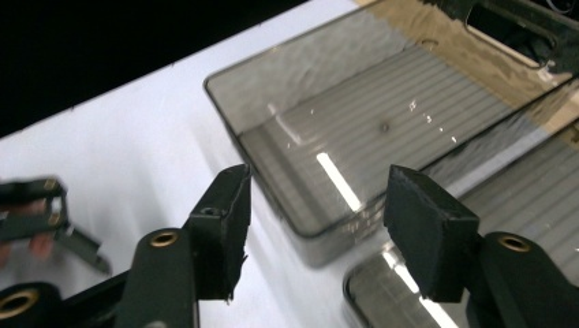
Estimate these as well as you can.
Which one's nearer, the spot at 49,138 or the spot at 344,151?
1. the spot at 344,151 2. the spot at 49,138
1
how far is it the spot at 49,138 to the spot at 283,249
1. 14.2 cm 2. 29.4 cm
2
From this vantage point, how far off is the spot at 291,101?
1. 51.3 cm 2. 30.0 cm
2
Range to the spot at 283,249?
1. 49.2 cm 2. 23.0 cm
2
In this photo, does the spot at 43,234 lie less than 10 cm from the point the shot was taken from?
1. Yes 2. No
2
